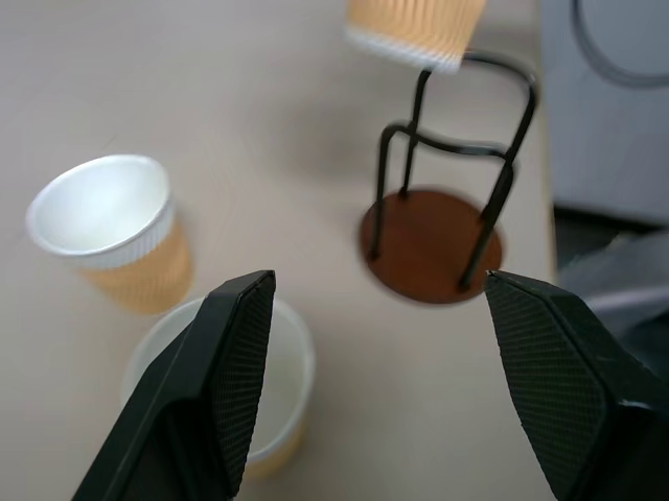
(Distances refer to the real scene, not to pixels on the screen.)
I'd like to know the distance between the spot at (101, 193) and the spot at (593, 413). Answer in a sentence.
That's roughly 269 millimeters.

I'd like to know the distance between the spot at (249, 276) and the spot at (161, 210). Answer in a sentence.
That's roughly 162 millimeters.

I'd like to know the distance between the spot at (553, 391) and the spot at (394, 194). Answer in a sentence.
That's roughly 271 millimeters.

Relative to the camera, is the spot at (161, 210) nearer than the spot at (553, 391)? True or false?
false

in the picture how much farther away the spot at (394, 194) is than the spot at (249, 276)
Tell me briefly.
About 237 millimeters.

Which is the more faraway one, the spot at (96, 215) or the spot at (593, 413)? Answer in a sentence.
I think the spot at (96, 215).

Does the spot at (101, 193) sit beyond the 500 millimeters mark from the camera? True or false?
false

